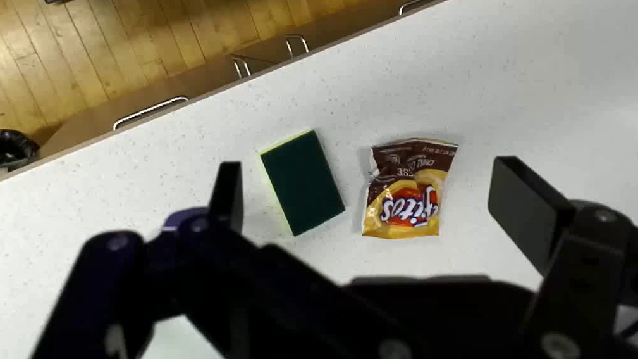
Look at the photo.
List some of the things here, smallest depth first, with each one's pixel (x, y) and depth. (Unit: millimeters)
green sponge: [298, 169]; 531 mm
Fritos chip bag: [404, 195]; 560 mm

